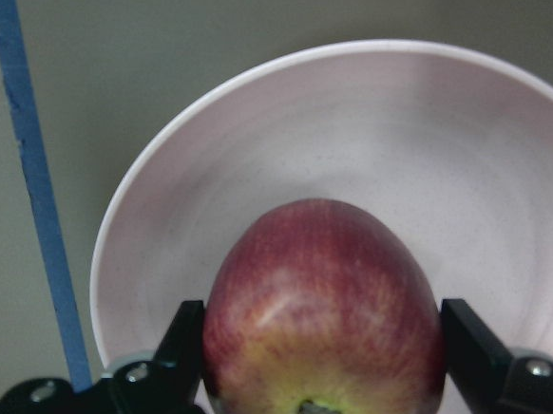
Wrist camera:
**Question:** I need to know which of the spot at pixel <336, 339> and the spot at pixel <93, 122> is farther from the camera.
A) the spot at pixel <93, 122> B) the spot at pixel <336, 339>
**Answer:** A

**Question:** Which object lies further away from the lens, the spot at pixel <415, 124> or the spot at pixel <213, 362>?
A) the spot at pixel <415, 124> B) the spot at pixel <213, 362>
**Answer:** A

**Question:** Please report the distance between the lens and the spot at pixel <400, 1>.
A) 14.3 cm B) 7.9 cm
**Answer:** A

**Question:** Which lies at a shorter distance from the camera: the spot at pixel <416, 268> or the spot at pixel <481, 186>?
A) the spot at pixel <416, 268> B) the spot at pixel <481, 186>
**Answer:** A

